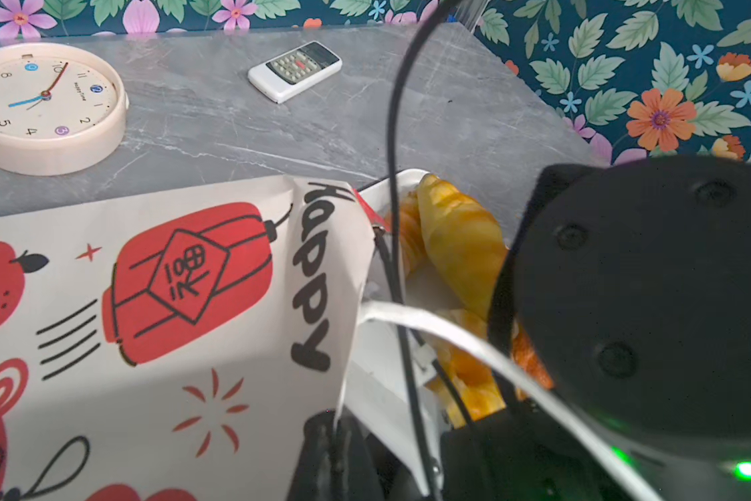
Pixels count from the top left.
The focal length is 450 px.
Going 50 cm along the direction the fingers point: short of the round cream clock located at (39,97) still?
nope
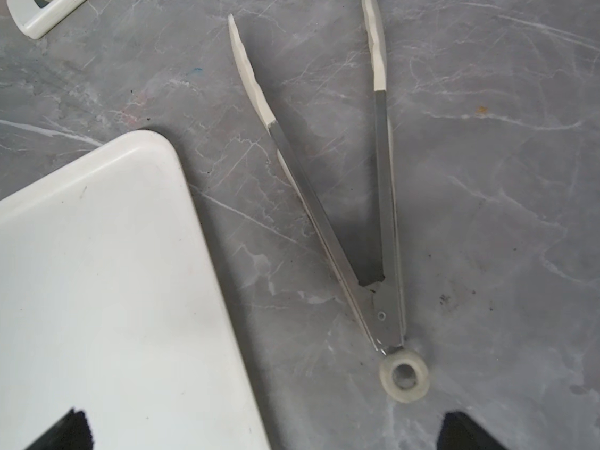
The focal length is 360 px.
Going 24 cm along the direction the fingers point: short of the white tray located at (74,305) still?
nope
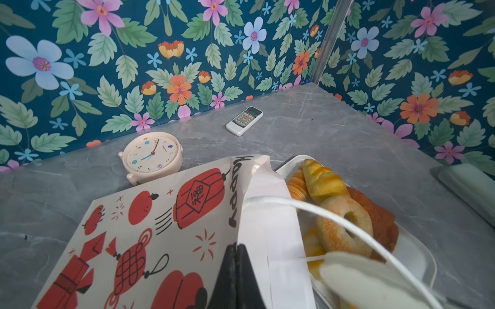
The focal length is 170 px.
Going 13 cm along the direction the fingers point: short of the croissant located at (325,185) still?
yep
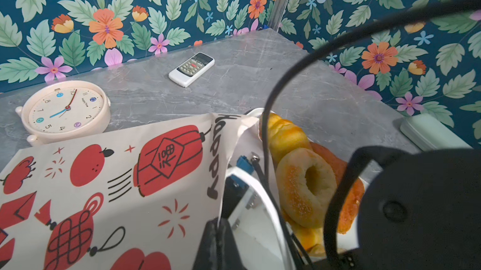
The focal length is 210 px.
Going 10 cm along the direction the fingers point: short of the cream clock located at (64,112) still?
yep
